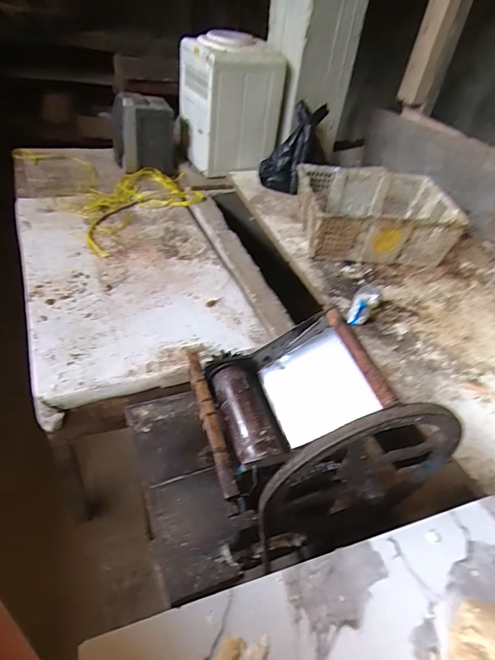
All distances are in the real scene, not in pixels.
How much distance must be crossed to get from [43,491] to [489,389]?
1.528 m

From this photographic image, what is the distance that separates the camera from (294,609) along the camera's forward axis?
0.383m

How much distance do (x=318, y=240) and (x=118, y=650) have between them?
3.513 ft

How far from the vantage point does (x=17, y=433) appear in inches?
63.99

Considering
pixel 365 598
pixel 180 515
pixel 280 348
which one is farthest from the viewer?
pixel 180 515

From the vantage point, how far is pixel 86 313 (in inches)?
39.53

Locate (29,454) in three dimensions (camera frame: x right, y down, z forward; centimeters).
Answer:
(-86.0, 48.9, 159.7)

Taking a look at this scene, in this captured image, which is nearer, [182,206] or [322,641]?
[322,641]

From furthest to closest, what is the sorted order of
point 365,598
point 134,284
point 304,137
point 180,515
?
point 304,137 → point 134,284 → point 180,515 → point 365,598

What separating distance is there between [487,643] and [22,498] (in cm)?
161.0

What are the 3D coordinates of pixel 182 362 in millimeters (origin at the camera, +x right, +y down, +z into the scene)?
(-147, 75, 921)

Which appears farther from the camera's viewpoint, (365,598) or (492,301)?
(492,301)

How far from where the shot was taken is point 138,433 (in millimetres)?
756

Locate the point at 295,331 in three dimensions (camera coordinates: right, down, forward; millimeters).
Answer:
(69, 2, 586)

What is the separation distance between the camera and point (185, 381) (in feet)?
3.003

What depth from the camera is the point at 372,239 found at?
1.216 meters

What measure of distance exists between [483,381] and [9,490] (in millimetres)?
1624

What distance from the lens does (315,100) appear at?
157.1cm

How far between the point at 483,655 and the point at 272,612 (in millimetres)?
177

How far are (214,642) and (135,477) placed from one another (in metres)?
1.016

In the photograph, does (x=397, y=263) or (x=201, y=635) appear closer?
(x=201, y=635)

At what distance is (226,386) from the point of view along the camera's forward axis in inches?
22.31

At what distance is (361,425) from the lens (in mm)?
400
